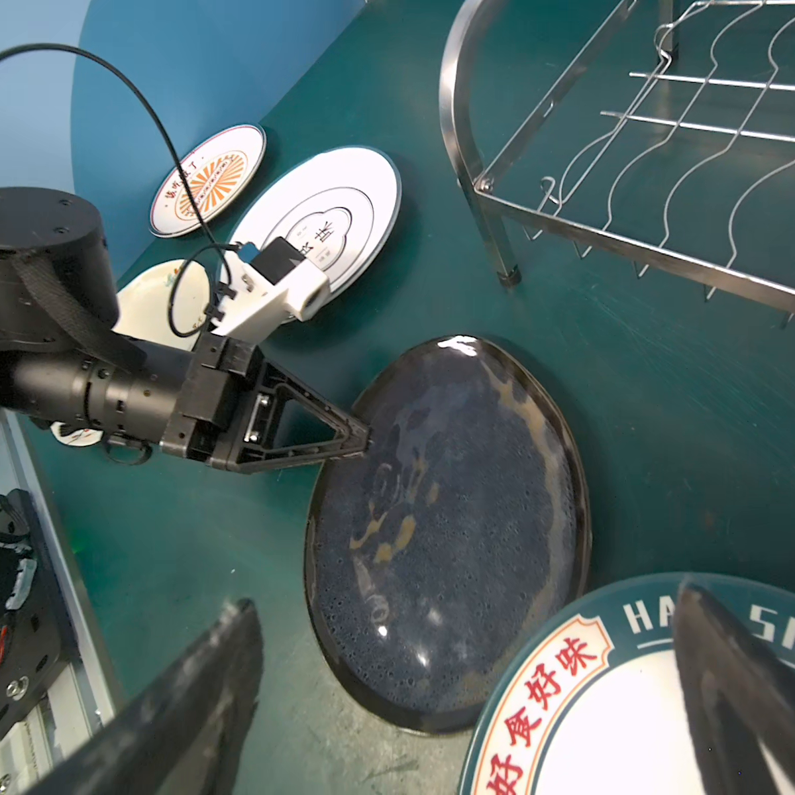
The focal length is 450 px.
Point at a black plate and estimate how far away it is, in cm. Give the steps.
Location: (449, 536)
Opposite edges: (329, 664), (551, 399)
Apparent size = √((551 − 329)² + (664 − 399)²) = 346 px
True size ≈ 18.8 cm
Distance = focal length × true size ÷ apparent size = 450 × 18.8 ÷ 346 = 24.5 cm
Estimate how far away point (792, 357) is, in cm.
23.4
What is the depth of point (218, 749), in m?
0.079
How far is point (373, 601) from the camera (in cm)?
25.7
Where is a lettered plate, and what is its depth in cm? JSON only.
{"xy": [582, 724], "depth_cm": 19.3}
